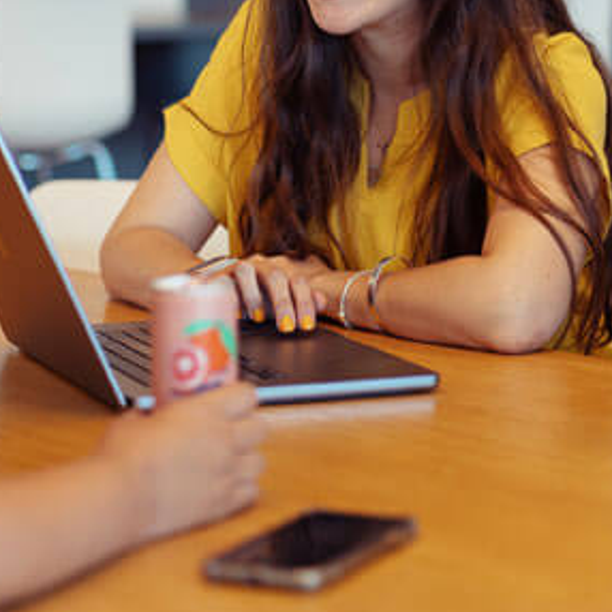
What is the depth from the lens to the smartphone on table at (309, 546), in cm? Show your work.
Edges: (202, 573), (416, 529)
Real size across the view ≈ 12.9 cm
Apparent size = √((416 − 202)² + (573 − 529)²) = 218 px
Focal length ≈ 1710 px
Depth = focal length × real size ÷ apparent size = 1710 × 12.9 ÷ 218 = 101.2 cm
